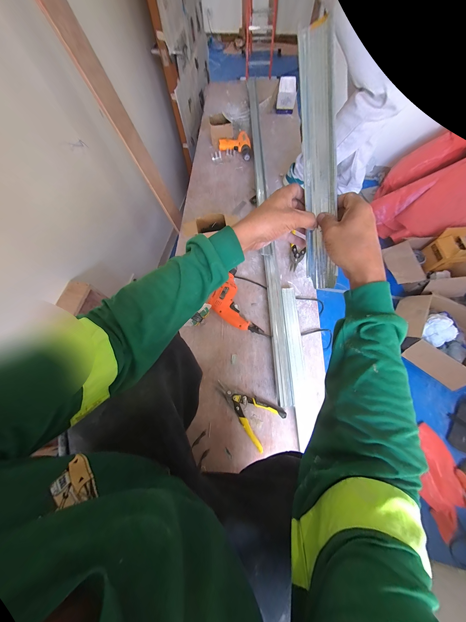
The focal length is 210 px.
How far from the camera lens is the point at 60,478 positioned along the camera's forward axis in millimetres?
204

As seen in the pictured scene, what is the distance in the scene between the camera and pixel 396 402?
24.0 centimetres

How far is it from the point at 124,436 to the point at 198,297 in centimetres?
26.9

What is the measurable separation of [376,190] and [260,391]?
210.7 cm

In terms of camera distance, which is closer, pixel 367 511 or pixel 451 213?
pixel 367 511

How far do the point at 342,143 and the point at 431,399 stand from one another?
1.502 metres

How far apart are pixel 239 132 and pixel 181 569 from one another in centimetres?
154.7

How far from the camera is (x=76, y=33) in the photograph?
60.3 cm

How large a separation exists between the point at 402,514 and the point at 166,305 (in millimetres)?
347

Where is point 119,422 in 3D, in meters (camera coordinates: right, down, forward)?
(-0.193, 0.189, 0.349)

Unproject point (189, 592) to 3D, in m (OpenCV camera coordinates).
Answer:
(-0.034, 0.217, 0.159)

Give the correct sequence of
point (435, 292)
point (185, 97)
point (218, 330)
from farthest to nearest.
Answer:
point (435, 292) → point (185, 97) → point (218, 330)

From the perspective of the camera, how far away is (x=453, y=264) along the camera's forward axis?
1.410 m

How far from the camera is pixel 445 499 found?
106.0cm

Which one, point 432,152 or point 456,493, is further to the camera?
point 432,152

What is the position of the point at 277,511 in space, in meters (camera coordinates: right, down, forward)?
(0.060, 0.270, 0.277)

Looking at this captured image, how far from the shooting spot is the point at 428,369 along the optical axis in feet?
4.322

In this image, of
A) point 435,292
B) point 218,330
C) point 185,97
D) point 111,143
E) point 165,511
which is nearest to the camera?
point 165,511

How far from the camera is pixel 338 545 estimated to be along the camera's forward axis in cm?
18.1

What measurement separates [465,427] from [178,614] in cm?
173.9

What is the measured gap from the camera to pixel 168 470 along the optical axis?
34.5 cm

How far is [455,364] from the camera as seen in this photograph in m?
1.202

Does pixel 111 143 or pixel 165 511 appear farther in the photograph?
pixel 111 143
